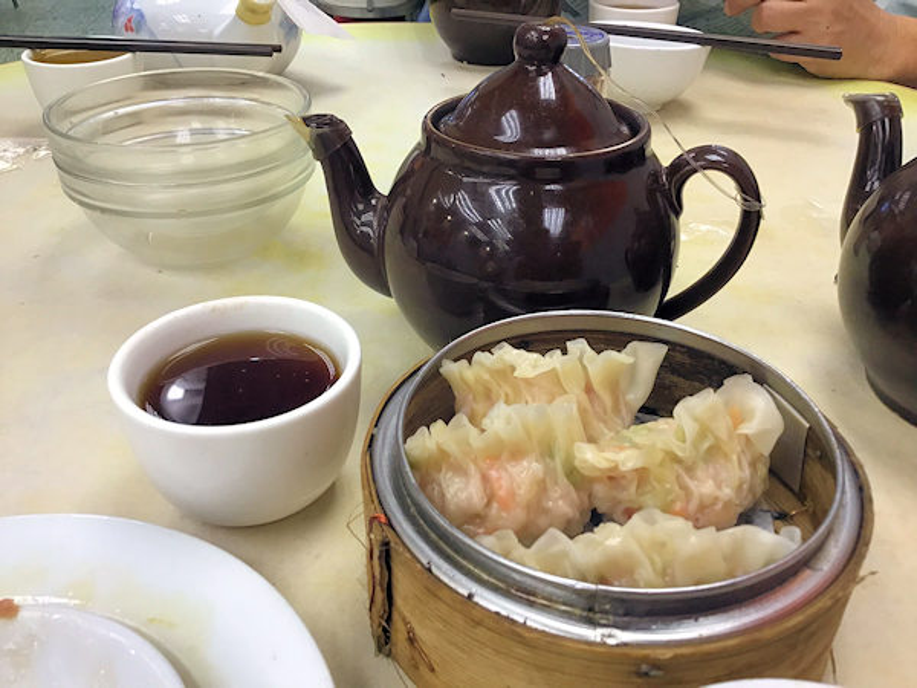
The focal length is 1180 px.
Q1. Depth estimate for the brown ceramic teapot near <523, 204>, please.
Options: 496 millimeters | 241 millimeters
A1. 496 millimeters

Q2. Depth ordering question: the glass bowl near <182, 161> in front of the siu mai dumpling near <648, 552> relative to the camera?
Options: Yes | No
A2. No

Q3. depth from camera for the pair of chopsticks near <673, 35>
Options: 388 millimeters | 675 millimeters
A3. 675 millimeters

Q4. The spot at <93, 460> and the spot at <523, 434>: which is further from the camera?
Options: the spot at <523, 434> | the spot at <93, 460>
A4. the spot at <93, 460>

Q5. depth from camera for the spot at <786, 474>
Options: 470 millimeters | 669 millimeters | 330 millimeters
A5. 470 millimeters

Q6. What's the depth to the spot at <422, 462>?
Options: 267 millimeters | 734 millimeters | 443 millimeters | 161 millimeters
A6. 443 millimeters

